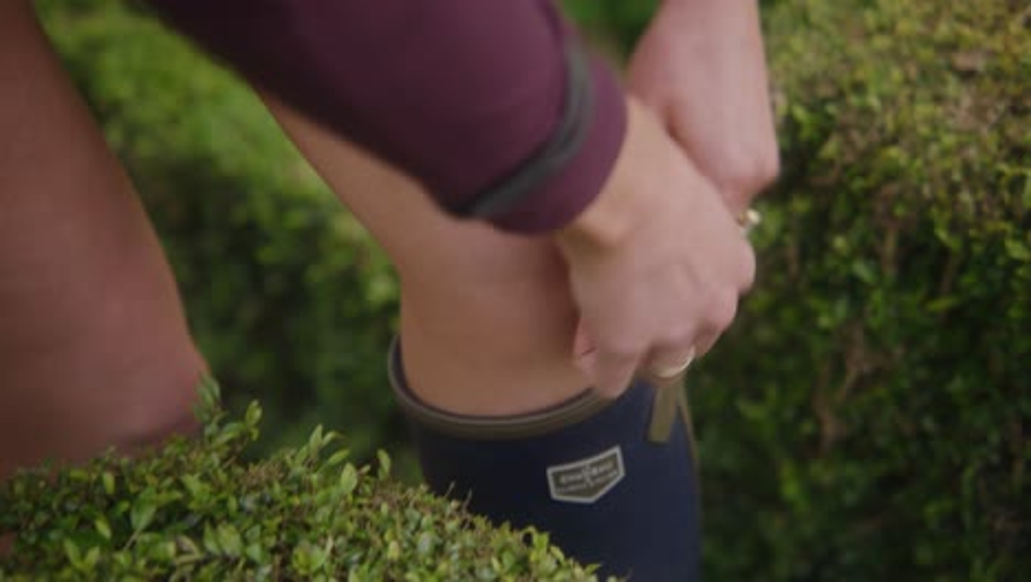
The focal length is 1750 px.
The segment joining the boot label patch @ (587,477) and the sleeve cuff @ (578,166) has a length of 12.7 in.
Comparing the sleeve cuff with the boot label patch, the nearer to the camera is the sleeve cuff.
